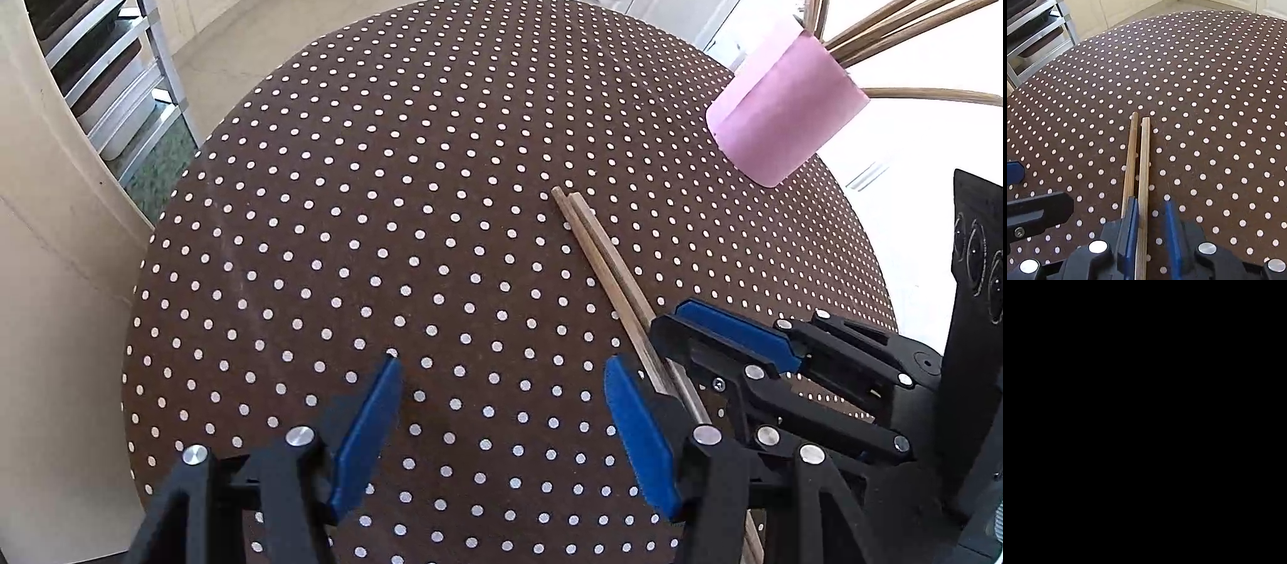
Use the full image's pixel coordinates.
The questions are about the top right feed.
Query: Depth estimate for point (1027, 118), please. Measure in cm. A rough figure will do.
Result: 20cm
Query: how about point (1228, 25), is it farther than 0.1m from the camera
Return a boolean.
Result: True
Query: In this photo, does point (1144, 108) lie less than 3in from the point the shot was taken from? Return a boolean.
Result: False
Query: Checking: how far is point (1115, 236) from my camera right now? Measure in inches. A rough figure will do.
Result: 3in
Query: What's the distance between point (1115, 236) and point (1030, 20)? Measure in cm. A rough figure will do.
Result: 82cm
